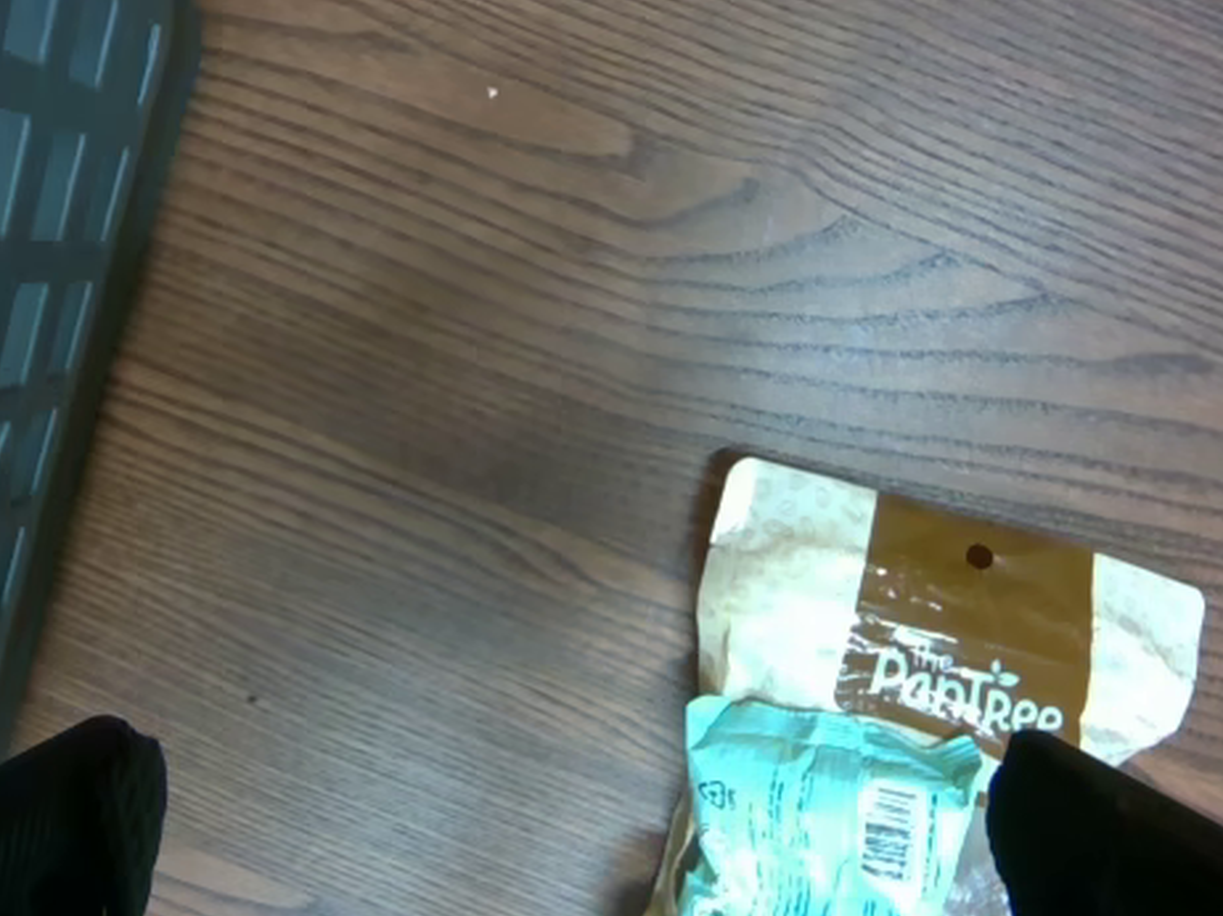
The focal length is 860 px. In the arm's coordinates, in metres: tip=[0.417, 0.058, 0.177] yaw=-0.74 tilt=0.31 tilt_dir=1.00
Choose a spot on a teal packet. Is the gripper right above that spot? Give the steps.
Teal packet: at (835, 806)
Going straight down, the gripper lands at: (592, 483)
Offset right in the image ≈ 0.069 m
Offset up in the image ≈ -0.080 m
Image right, in the arm's axes = (cos(yaw), sin(yaw)) = (cos(-0.74), sin(-0.74)) = (0.738, -0.674)
Image up, in the arm's axes = (-sin(yaw), cos(yaw)) = (0.674, 0.738)
Move = offset right * image right + offset up * image up = 0.069 * (0.738, -0.674) + (-0.080) * (0.674, 0.738) = (-0.003, -0.106) m
Target = tip + move = (0.417, 0.058) + (-0.003, -0.106) = (0.414, -0.048) m
Length of the move = sqrt((-0.003)^2 + (-0.106)^2) = 0.106 m
Lined up (within 0.02 m)? 0.106 >= 0.02, so no
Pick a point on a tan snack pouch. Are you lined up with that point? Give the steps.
Tan snack pouch: at (906, 612)
Going straight down, the gripper lands at: (592, 483)
Offset right in the image ≈ 0.091 m
Offset up in the image ≈ -0.030 m
Image right, in the arm's axes = (cos(yaw), sin(yaw)) = (cos(-0.74), sin(-0.74)) = (0.738, -0.674)
Image up, in the arm's axes = (-sin(yaw), cos(yaw)) = (0.674, 0.738)
Move = offset right * image right + offset up * image up = 0.091 * (0.738, -0.674) + (-0.030) * (0.674, 0.738) = (0.047, -0.083) m
Target = tip + move = (0.417, 0.058) + (0.047, -0.083) = (0.464, -0.025) m
Length of the move = sqrt(0.047^2 + (-0.083)^2) = 0.095 m
Lined up (within 0.02 m)? 0.095 >= 0.02, so no
